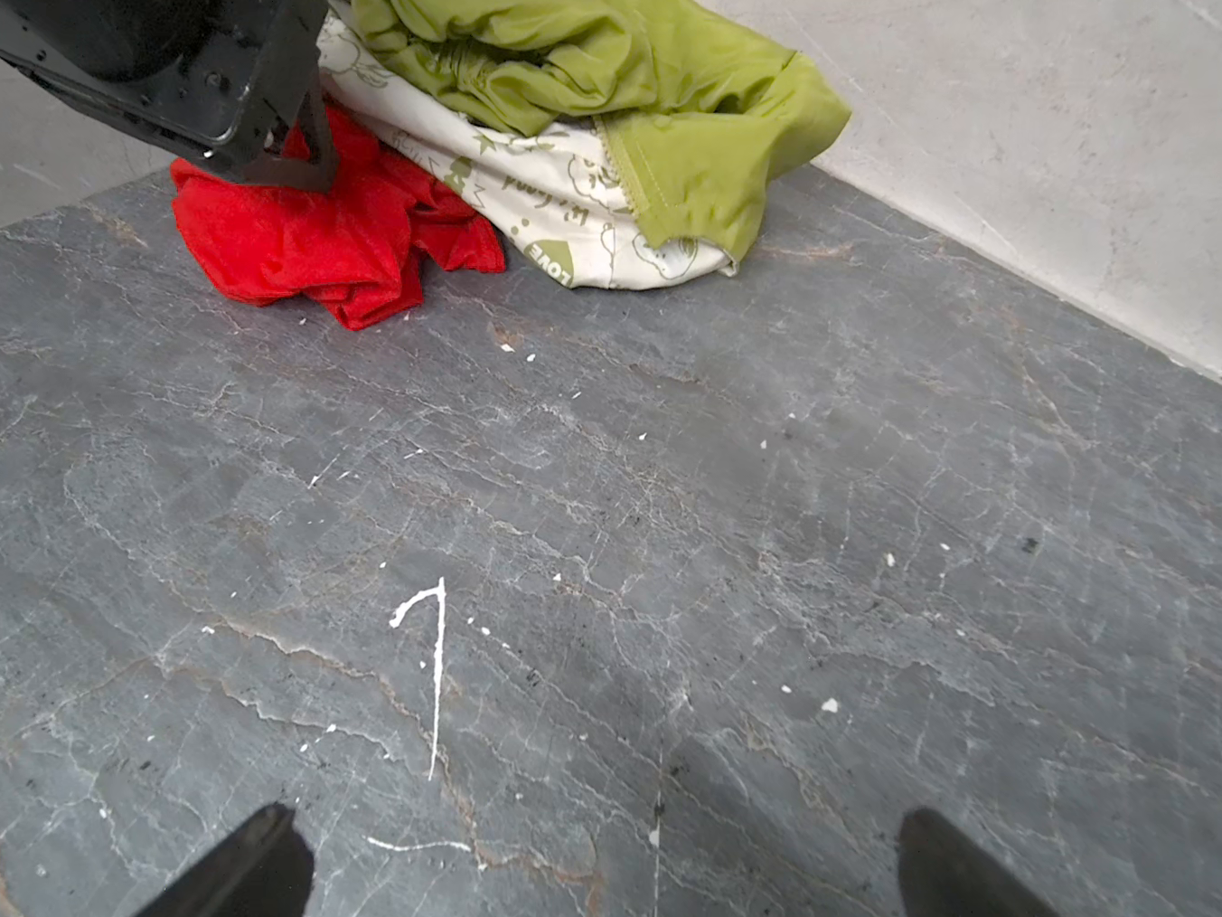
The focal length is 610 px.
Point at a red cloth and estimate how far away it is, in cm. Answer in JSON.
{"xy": [334, 247], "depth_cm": 28.6}
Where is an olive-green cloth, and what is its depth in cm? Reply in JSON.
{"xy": [527, 47], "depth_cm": 25.7}
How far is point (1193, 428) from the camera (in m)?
0.305
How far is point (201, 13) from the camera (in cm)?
18.7
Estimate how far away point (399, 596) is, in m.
0.238
